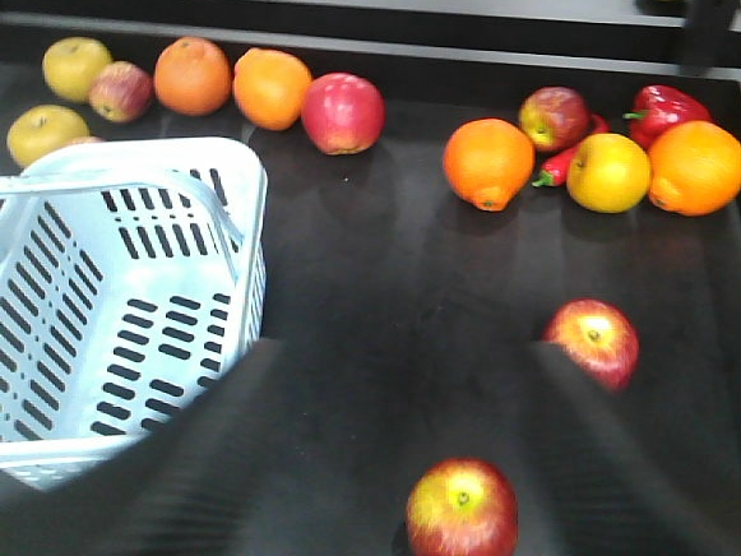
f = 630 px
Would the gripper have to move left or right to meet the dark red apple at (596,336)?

right

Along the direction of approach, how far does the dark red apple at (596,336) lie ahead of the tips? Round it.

about 13 inches

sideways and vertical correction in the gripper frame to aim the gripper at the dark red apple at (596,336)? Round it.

6 inches to the right, then 7 inches down

